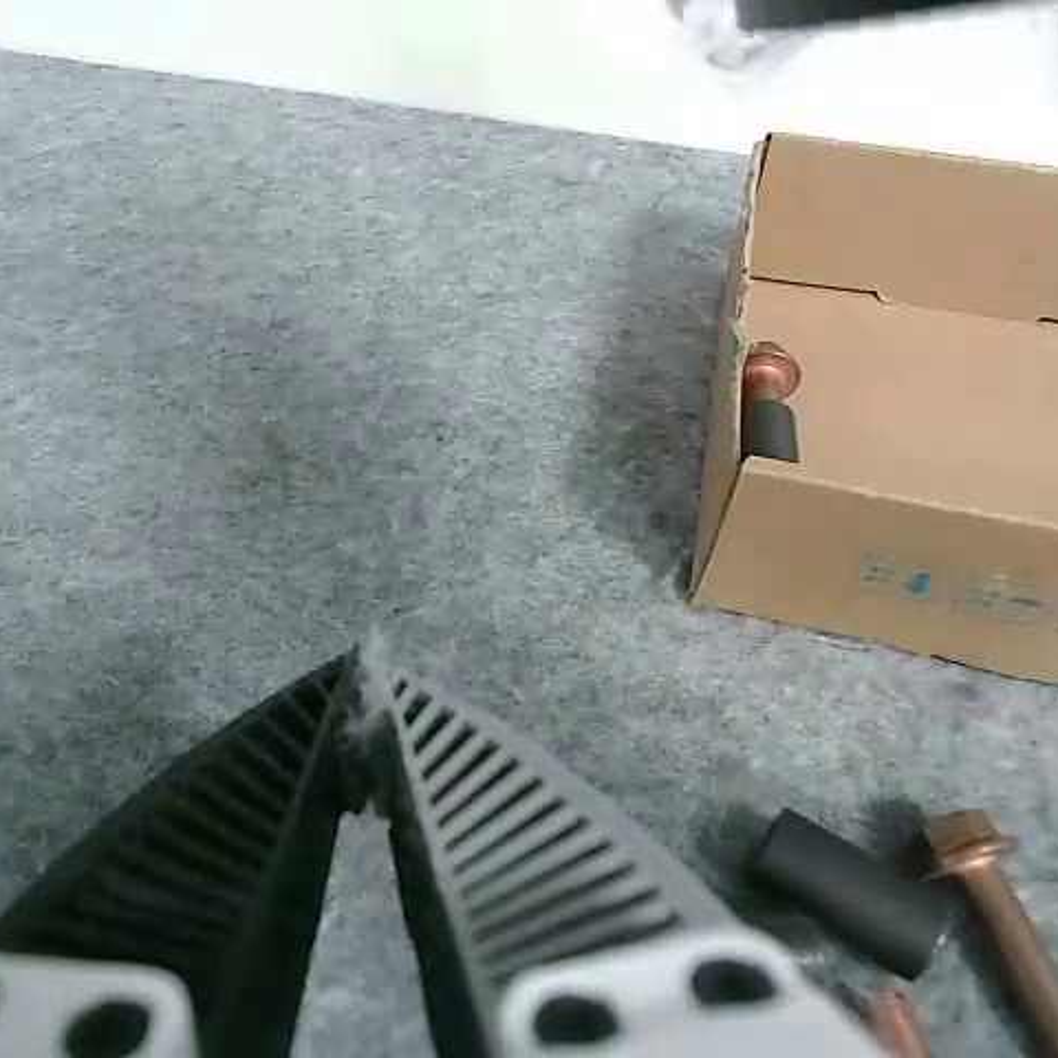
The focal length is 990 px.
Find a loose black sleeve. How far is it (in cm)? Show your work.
Location: (843, 887)
Edge pixels: (829, 932), (869, 854)
Apparent span = √((869 − 829)² + (932 − 854)²) = 88 px
Actual span ≈ 1.7 cm
Depth = focal length × actual span / apparent span = 990 × 1.7 / 88 = 19.1 cm
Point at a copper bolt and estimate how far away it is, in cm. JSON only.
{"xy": [1001, 935], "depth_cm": 18.7}
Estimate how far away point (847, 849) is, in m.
0.19
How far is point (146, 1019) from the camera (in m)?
0.07
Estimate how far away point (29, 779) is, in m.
0.21
